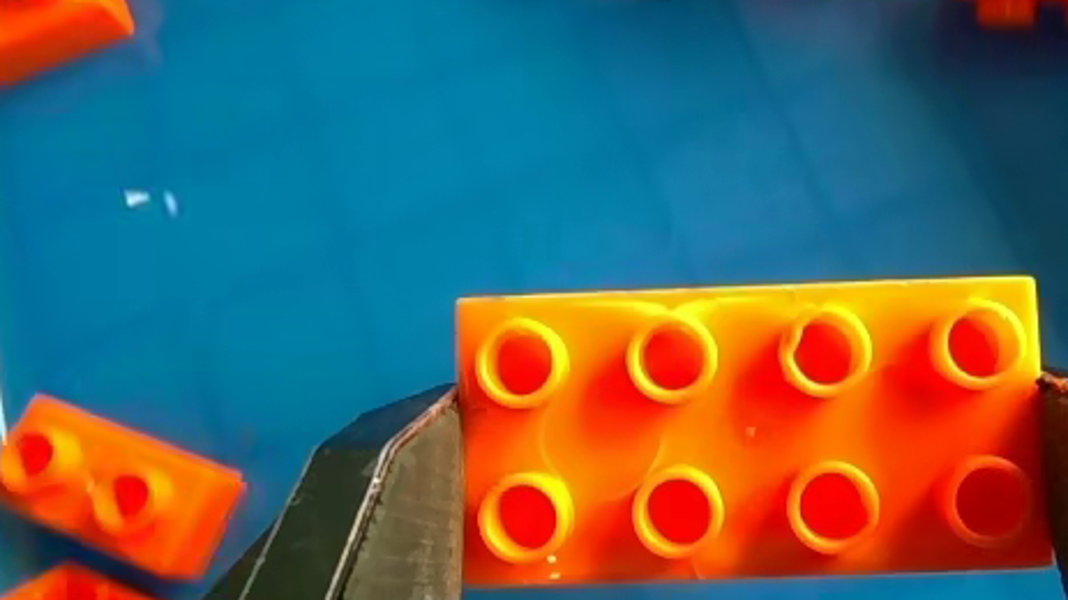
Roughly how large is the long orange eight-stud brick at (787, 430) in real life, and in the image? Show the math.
True size ≈ 5.9 cm
Edge pixels: (466, 442), (1033, 421)
Apparent size = √((1033 - 466)² + (442 - 421)²) = 567 px
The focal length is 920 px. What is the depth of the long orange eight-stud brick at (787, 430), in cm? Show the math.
Depth = focal length × true size / apparent size = 920 × 5.9 / 567 = 9.6 cm
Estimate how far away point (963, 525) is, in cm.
9.1
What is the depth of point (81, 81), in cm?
15.1
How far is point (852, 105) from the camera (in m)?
0.148
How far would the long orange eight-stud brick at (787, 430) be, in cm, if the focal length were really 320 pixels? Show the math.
Depth = focal length × true size / apparent size = 320 × 5.9 / 567 = 3.3 cm
